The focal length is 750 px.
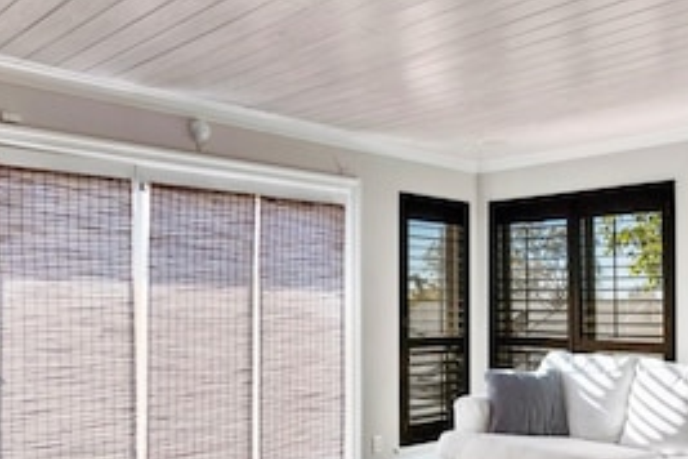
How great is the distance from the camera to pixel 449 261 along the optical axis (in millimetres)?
5913

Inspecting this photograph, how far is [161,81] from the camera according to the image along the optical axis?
417 cm

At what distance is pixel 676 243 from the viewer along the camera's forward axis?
15.7 ft

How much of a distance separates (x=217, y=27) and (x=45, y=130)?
1236mm

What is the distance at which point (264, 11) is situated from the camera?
3.10m

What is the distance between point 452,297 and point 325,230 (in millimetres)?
1361

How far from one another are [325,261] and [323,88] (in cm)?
133

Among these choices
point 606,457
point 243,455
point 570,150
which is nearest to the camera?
point 606,457

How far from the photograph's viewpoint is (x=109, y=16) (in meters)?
3.22

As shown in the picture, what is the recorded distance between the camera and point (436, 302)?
577 cm

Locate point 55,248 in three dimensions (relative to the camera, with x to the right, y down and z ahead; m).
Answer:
(-1.43, 0.11, 3.95)

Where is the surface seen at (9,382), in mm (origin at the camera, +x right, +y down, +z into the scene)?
(-1594, 754, 3765)

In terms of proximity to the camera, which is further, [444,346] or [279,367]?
[444,346]

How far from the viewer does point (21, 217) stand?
3865mm

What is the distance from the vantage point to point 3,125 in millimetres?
3864

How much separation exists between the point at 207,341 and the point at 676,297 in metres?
3.01

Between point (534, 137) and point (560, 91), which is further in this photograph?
point (534, 137)

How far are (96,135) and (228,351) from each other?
1417 millimetres

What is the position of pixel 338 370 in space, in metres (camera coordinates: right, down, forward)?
(-0.02, 0.97, 5.07)

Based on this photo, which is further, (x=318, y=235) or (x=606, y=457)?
(x=318, y=235)

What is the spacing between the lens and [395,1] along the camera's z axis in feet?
9.58

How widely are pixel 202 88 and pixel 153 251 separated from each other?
0.93 m

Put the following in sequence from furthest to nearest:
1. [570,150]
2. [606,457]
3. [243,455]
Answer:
[570,150]
[243,455]
[606,457]
